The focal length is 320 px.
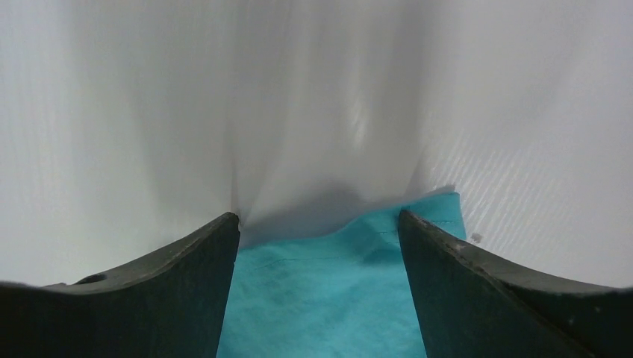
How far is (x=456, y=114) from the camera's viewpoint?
0.445 feet

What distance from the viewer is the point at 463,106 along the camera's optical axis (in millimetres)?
134

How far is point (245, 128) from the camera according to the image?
13.6 cm

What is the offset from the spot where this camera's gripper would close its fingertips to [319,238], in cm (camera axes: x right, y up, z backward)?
(0.1, -1.1, -0.8)

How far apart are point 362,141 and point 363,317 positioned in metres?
0.102

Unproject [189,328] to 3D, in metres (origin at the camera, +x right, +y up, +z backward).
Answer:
(-0.037, -0.042, -0.091)

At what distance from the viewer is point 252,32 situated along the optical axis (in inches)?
4.78

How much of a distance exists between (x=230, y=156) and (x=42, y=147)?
0.081 metres

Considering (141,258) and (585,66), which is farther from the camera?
(585,66)

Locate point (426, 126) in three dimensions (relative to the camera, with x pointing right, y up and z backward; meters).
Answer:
(0.046, 0.023, -0.137)

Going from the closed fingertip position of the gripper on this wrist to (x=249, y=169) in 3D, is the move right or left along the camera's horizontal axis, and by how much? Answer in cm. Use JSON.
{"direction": "left", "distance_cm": 3.0}

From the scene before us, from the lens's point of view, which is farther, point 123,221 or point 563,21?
point 123,221

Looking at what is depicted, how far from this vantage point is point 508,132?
13.9 cm

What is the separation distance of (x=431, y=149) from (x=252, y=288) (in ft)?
0.372

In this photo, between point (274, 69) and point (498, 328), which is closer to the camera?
point (498, 328)

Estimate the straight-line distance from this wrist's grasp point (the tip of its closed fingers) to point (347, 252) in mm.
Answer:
27

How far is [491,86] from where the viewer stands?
131 mm

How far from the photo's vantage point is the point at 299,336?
18.4 cm

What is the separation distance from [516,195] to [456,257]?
85 mm

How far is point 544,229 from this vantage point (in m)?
0.159

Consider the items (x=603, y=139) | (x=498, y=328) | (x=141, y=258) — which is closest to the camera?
(x=498, y=328)

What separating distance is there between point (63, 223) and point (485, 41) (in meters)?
0.204

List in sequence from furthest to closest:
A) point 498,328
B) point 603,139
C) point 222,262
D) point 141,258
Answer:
1. point 603,139
2. point 222,262
3. point 141,258
4. point 498,328

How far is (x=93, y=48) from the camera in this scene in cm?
12.2

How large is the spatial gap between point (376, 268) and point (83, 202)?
14.5 cm

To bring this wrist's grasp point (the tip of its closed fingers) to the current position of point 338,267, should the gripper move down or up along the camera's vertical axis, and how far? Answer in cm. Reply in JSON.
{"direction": "down", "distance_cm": 2.8}

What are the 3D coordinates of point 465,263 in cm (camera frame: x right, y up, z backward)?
(3.8, -2.2, -8.4)
